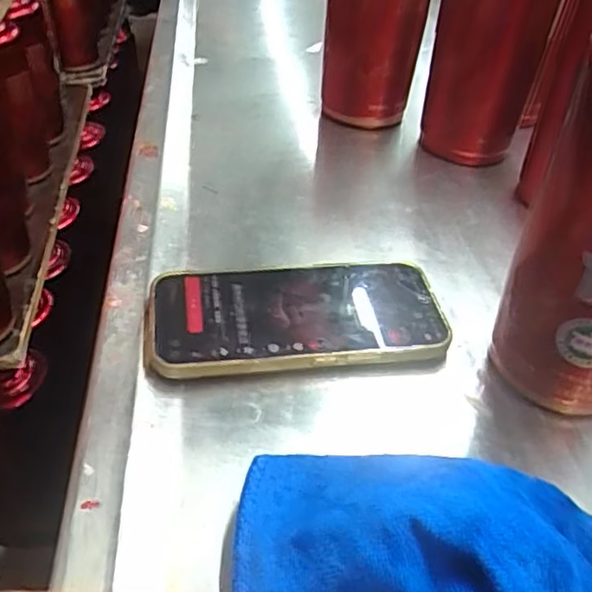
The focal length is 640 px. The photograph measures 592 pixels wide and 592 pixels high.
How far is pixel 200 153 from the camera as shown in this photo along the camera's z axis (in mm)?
1190

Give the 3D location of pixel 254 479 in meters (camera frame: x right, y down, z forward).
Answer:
(-0.017, 0.076, 0.261)

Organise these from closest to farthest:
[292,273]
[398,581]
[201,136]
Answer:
[398,581], [292,273], [201,136]

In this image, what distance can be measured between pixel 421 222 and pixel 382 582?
29.0 centimetres

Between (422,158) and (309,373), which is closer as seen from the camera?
(309,373)

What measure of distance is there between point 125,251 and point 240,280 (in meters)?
0.078

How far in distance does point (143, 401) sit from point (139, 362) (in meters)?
0.024

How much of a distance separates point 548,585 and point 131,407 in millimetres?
193

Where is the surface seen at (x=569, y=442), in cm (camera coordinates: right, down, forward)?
(13.2, 7.1, 30.5)

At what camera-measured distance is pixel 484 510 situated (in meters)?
0.195

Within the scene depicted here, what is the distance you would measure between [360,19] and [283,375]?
0.521 m

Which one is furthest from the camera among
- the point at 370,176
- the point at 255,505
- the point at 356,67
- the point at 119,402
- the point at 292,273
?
the point at 356,67

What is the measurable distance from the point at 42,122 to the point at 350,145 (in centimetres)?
39.8

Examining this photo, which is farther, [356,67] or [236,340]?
[356,67]

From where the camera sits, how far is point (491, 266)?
0.401 metres

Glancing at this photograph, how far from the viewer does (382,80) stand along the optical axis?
0.645 metres

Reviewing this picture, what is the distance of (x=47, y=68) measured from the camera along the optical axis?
74.6cm

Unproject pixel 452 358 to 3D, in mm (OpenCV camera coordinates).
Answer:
(83, 34, 339)

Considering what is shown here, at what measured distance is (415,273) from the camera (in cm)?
37.8

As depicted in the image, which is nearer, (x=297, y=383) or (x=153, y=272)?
(x=297, y=383)

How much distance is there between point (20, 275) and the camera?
0.610 metres

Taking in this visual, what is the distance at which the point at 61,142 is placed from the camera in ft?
2.539

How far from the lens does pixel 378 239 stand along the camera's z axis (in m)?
0.423
